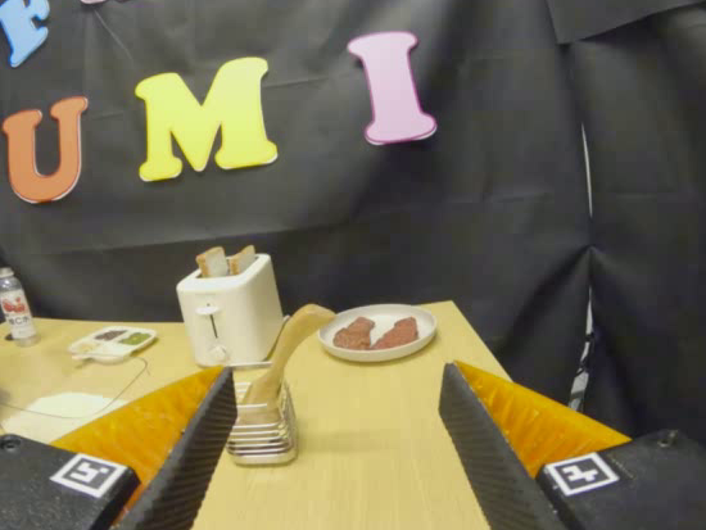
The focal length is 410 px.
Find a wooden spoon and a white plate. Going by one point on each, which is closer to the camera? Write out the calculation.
Wooden spoon: pixel (313, 316), depth ≈ 35.6 cm
White plate: pixel (383, 313), depth ≈ 76.8 cm
Depths: 35.6 < 76.8
Answer: wooden spoon
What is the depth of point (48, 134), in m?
0.947
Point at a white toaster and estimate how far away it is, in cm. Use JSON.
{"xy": [229, 303], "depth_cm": 60.2}
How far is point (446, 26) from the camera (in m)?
0.894
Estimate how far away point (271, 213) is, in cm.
94.5
